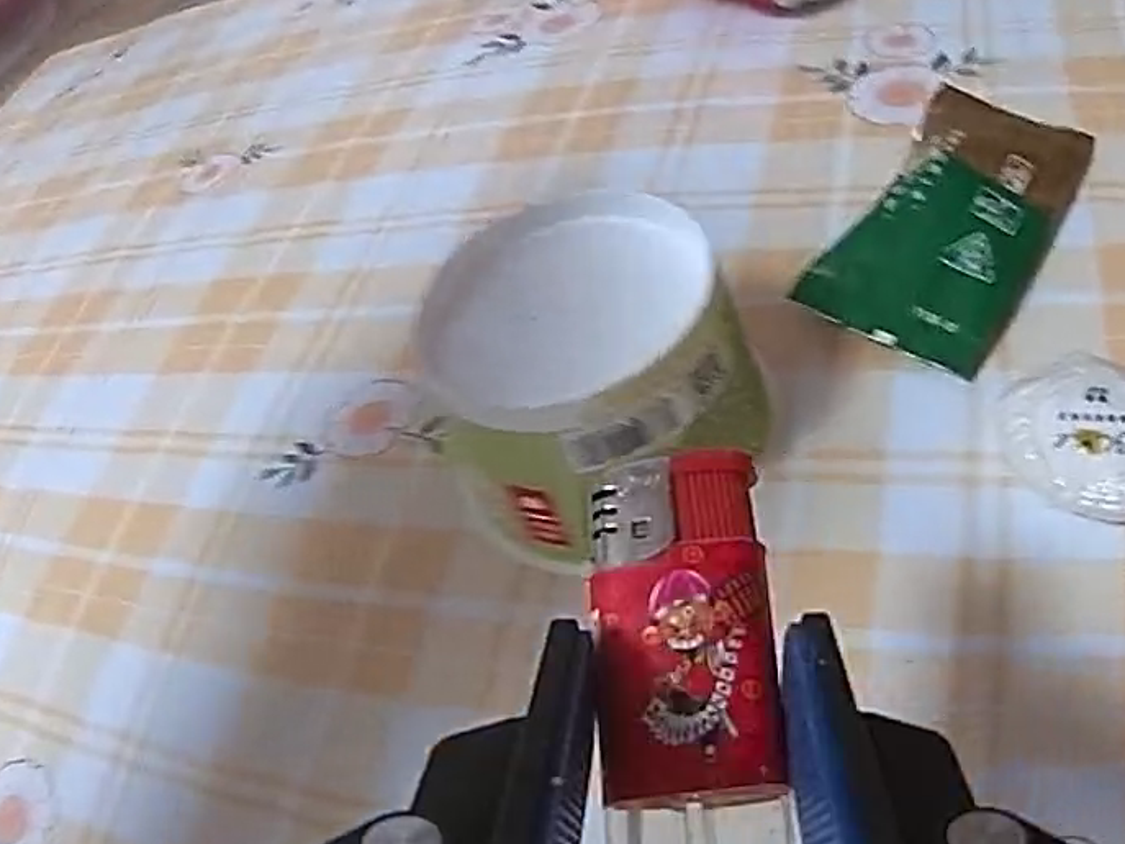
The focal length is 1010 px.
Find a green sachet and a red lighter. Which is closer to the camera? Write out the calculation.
Green sachet: at (950, 220), depth ≈ 27.0 cm
Red lighter: at (695, 766), depth ≈ 11.7 cm
Comparison: 11.7 < 27.0
Answer: red lighter
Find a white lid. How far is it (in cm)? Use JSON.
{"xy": [1104, 438], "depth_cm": 21.5}
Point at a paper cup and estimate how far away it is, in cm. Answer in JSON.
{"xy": [577, 354], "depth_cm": 21.6}
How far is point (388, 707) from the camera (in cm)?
22.7
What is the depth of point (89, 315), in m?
0.377
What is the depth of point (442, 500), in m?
0.265
